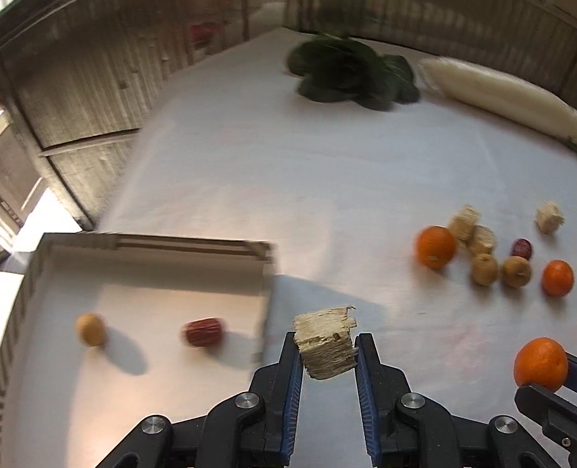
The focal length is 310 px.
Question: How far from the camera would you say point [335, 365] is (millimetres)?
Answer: The estimated depth of point [335, 365] from the camera is 104 millimetres.

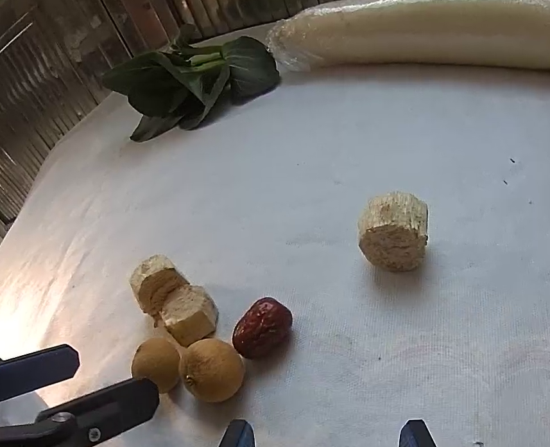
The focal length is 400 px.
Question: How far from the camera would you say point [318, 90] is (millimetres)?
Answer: The estimated depth of point [318, 90] from the camera is 318 millimetres.

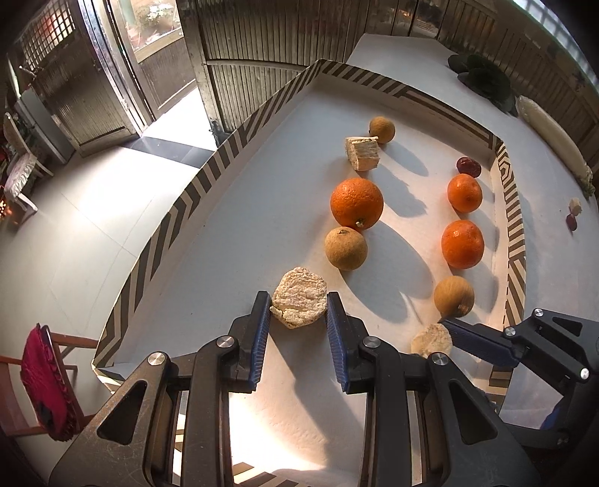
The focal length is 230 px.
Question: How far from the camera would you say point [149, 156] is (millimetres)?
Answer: The estimated depth of point [149, 156] from the camera is 1215 millimetres.

